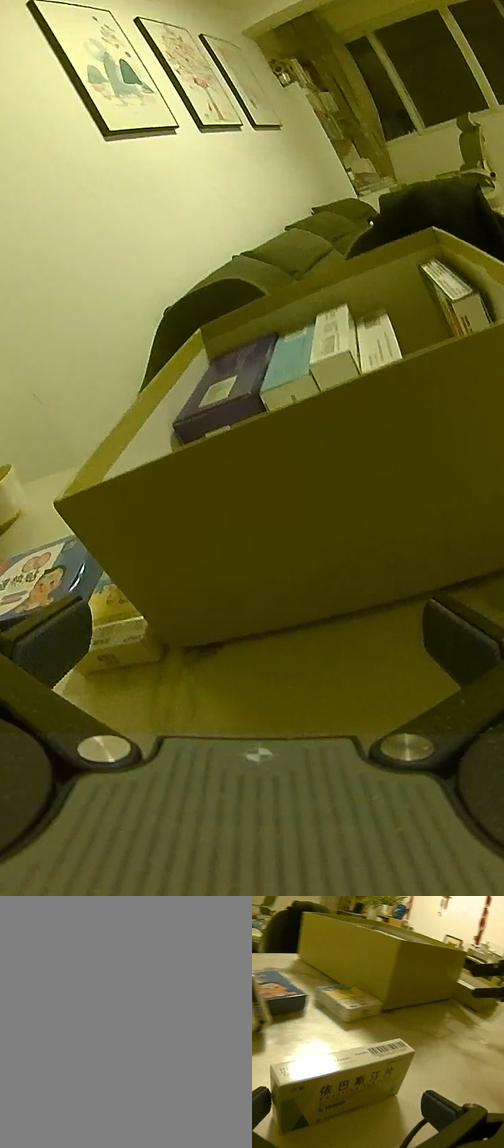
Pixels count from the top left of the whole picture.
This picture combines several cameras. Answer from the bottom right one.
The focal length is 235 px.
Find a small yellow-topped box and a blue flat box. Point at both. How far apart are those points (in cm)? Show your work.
Small yellow-topped box: at (347, 1001), depth: about 30.8 cm
Blue flat box: at (285, 995), depth: about 28.7 cm
Difference in the image plane: about 7.9 cm
Depth difference = 30.8 - 28.7 = 2.1 cm
Distance = sqrt(difference in the image plane^2 + depth difference^2) = sqrt(7.9^2 + 2.1^2) = 8.2 cm
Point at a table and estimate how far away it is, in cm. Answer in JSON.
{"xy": [454, 1048], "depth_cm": 30.1}
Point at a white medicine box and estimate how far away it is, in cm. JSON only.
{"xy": [341, 1083], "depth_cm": 15.1}
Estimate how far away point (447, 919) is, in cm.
242.3
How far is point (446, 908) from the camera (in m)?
2.392
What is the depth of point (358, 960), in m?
0.363
